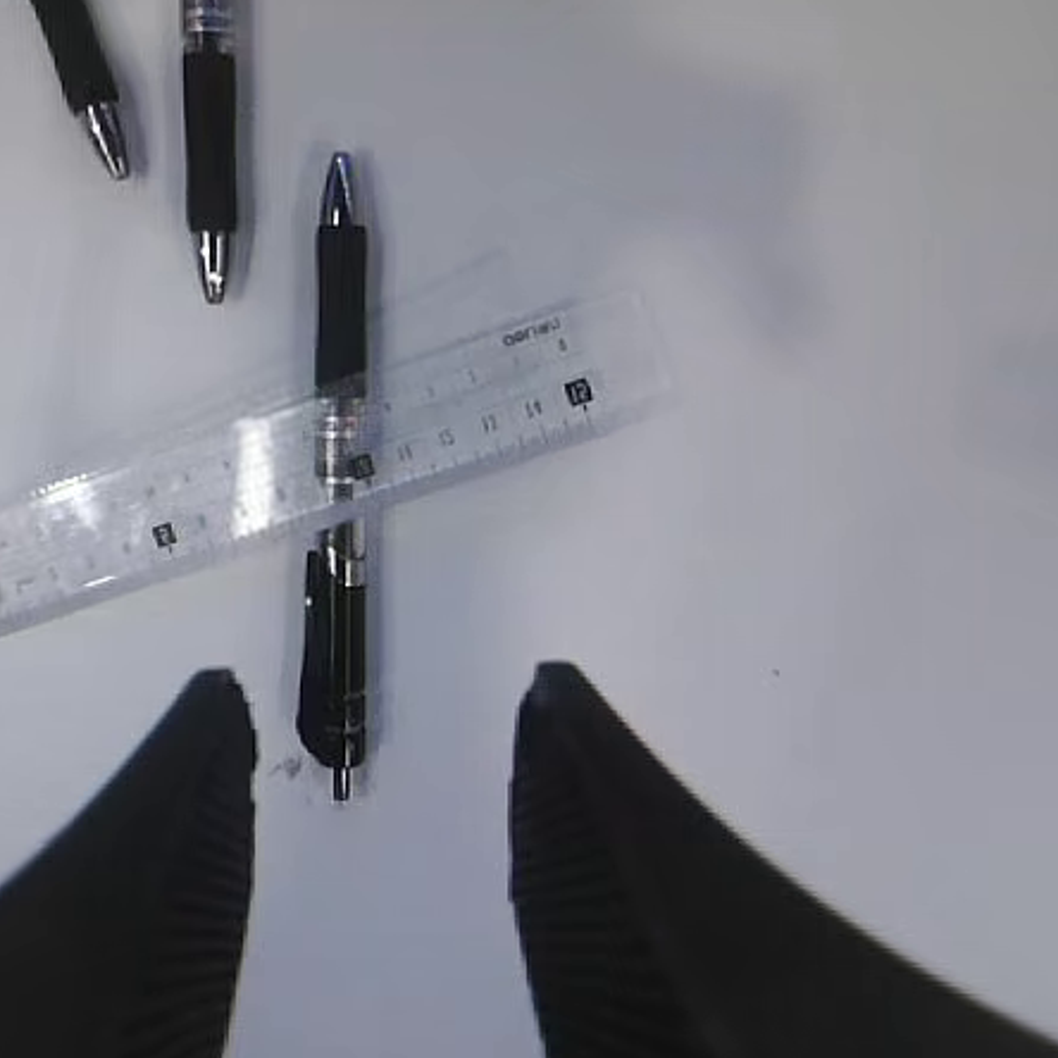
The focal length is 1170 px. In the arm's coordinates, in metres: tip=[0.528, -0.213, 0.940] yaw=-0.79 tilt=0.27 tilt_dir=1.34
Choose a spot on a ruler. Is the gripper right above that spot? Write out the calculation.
Ruler: at (573, 370)
Where the gripper would land: (450, 446)
Offset right in the picture ≈ 0.026 m
Offset up in the picture ≈ 0.018 m
Picture right, in the arm's axes = (cos(yaw), sin(yaw)) = (cos(-0.79), sin(-0.79)) = (0.704, -0.710)
Picture up, in the arm's axes = (-sin(yaw), cos(yaw)) = (0.710, 0.704)
Move = offset right × picture right + offset up × picture up = 0.026 × (0.704, -0.710) + 0.018 × (0.710, 0.704) = (0.031, -0.006) m
Target = tip + move = (0.528, -0.213) + (0.031, -0.006) = (0.559, -0.219) m
Distance to move = √(0.031² + (-0.006)²) = 0.032 m
Lined up (within 0.02 m)? 0.032 ≥ 0.02, so no
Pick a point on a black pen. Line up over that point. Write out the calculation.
Black pen: at (334, 680)
Where the gripper would land: (450, 446)
Offset right in the picture ≈ -0.025 m
Offset up in the picture ≈ -0.055 m
Picture right, in the arm's axes = (cos(yaw), sin(yaw)) = (cos(-0.79), sin(-0.79)) = (0.704, -0.710)
Picture up, in the arm's axes = (-sin(yaw), cos(yaw)) = (0.710, 0.704)
Move = offset right × picture right + offset up × picture up = -0.025 × (0.704, -0.710) + (-0.055) × (0.710, 0.704) = (-0.057, -0.021) m
Target = tip + move = (0.528, -0.213) + (-0.057, -0.021) = (0.471, -0.234) m
Distance to move = √((-0.057)² + (-0.021)²) = 0.061 m
Lined up before the move (within 0.02 m)? 0.061 ≥ 0.02, so no
